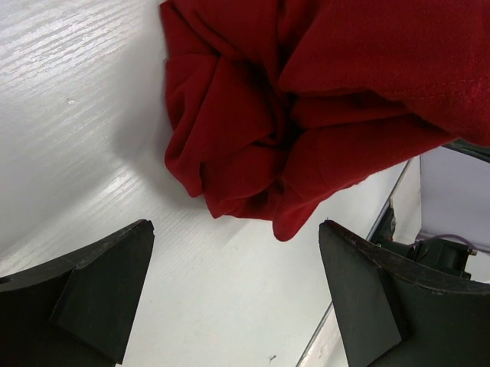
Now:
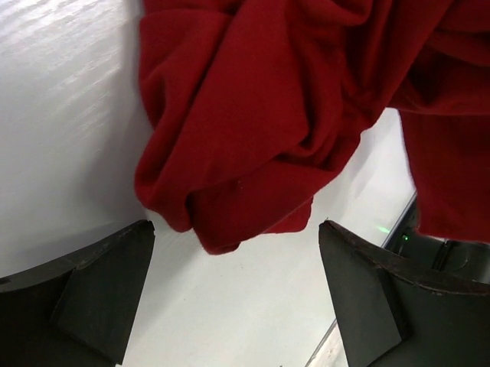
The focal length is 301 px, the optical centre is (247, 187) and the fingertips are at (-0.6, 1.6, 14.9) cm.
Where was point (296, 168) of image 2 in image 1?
[268, 152]
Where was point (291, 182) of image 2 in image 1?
[266, 161]
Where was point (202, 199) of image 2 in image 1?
[210, 169]
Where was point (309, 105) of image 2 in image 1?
[274, 113]
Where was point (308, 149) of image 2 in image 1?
[275, 140]
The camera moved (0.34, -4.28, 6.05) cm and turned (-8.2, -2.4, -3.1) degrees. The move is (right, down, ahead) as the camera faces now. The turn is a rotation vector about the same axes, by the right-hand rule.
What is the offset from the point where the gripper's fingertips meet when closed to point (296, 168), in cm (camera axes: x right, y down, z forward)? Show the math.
Match in image 1: (268, 152)
Lens distortion: small
Corrected for the turn = (268, 152) rotated by (8.2, 2.4, 3.1) degrees = (285, 109)
Disparity in y = 109 − 168 = -59 px
Pixels from centre = 109 − 187 = -78 px
Depth = (focal length × move down − pixels from centre × move ahead) / disparity = (301 × (-4.28) − (-78) × 6.05) / (-59) = (-1288.28 − (-471.9)) / (-59) = -816.38 / (-59) = 13.8 cm
Right of the camera = (x − centre x) × depth / focal length = (296 − 247) × 13.8 / 301 = 2.2 cm
Down from the camera = (y − centre y) × depth / focal length = (168 − 187) × 13.8 / 301 = -0.9 cm
From the fingertips = (right, down, depth) − fingertips = (2.2, -0.9, 13.8) − (-0.6, 1.6, 14.9) = (2.8, -2.5, -1.1) cm
Between the fingers? no
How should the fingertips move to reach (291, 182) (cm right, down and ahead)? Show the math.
Match in image 1: (266, 161)
Lens distortion: small
Corrected for the turn = (266, 161) rotated by (8.2, 2.4, 3.1) degrees = (282, 118)
Disparity in y = 118 − 182 = -64 px
Pixels from centre = 118 − 187 = -69 px
Depth = (focal length × move down − pixels from centre × move ahead) / disparity = (301 × (-4.28) − (-69) × 6.05) / (-64) = (-1288.28 − (-417.45)) / (-64) = -870.83 / (-64) = 13.6 cm
Right of the camera = (x − centre x) × depth / focal length = (291 − 247) × 13.6 / 301 = 2.0 cm
Down from the camera = (y − centre y) × depth / focal length = (182 − 187) × 13.6 / 301 = -0.2 cm
From the fingertips = (right, down, depth) − fingertips = (2.0, -0.2, 13.6) − (-0.6, 1.6, 14.9) = (2.6, -1.8, -1.3) cm
Between the fingers? no
